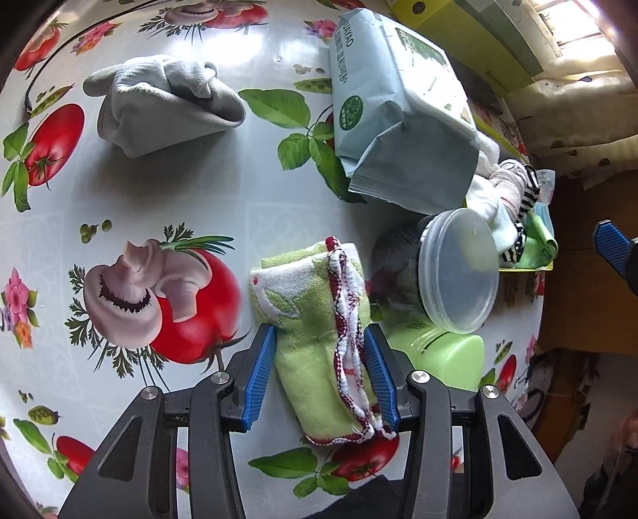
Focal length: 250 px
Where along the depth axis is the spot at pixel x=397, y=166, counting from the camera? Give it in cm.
12.5

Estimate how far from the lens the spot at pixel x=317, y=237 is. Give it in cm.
14.8

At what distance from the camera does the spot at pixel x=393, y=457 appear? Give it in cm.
17.3

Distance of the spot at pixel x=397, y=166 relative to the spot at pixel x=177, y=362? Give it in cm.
16.8

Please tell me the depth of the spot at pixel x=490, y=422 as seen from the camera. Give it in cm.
4.8

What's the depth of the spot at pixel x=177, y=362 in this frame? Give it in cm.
11.6

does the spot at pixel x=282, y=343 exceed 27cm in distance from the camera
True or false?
false

